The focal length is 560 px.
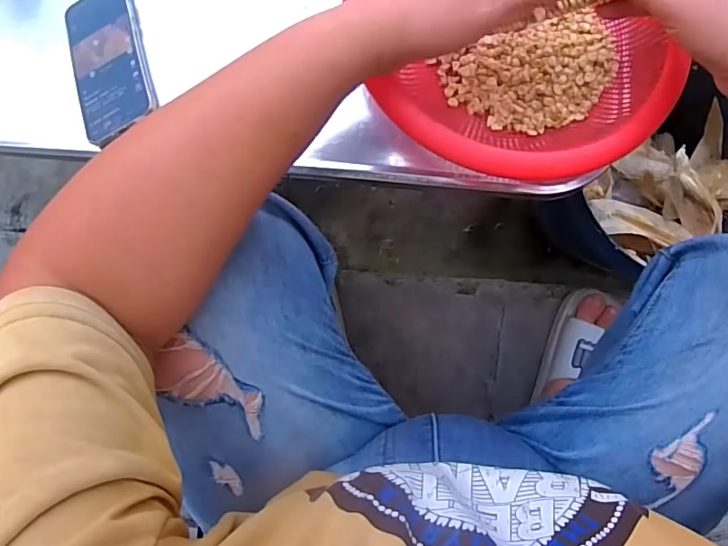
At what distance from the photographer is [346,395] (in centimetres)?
42.2

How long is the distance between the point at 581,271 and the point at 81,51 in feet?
2.719

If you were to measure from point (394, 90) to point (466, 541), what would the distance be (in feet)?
0.921

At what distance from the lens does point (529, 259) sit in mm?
942

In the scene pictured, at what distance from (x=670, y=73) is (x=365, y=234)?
67.7 centimetres

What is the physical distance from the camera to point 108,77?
17.79 inches

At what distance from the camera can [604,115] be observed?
0.409 m

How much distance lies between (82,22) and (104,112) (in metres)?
0.104

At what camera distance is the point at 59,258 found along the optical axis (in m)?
0.241

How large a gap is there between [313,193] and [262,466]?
2.126ft

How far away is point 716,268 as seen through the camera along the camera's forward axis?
35.4cm

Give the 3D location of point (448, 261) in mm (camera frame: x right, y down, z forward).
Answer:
(145, -19, 954)

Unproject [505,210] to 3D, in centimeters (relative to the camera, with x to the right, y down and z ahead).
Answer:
(24.8, -10.9, 94.7)

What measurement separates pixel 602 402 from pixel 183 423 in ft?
1.017

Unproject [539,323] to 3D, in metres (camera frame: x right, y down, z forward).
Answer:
(0.241, 0.074, 0.742)

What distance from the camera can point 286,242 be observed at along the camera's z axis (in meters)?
0.384

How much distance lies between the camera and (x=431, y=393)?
2.512 ft

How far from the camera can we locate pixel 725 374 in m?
0.324
